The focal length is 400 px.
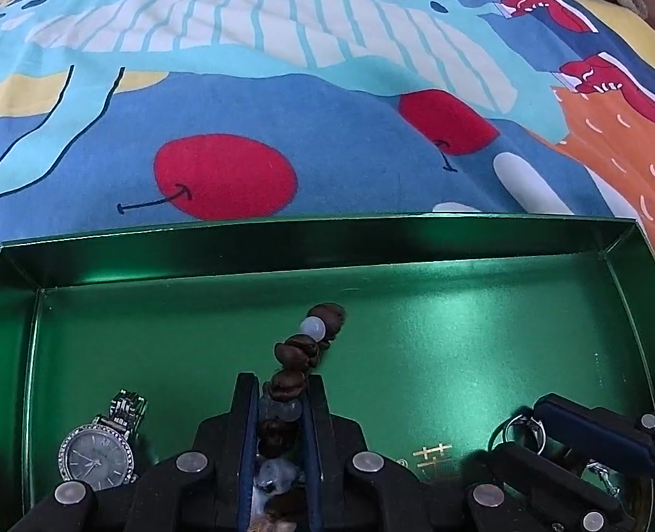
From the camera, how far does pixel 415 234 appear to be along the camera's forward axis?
5.85 inches

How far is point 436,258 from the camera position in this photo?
6.53 inches

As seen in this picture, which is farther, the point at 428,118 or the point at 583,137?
the point at 583,137

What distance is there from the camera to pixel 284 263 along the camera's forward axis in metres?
0.148

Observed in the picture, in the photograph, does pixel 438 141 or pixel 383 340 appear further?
pixel 438 141

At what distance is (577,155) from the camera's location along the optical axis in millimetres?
230

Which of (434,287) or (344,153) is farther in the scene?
(344,153)

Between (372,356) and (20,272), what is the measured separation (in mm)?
135

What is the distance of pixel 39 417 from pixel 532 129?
320 millimetres

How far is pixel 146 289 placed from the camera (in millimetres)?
138

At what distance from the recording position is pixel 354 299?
152 millimetres

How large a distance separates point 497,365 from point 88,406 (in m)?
0.157

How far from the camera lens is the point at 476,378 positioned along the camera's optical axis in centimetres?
14.3

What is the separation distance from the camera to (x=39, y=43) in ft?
0.810

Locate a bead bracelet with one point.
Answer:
(302, 352)

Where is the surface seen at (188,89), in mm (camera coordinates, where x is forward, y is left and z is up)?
(207, 79, 106)

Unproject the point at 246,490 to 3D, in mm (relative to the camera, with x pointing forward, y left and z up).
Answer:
(71, 16, -47)

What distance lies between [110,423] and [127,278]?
0.190 ft

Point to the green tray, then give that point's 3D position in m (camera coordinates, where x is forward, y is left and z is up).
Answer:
[334,243], at (0.144, -0.003, 0.008)
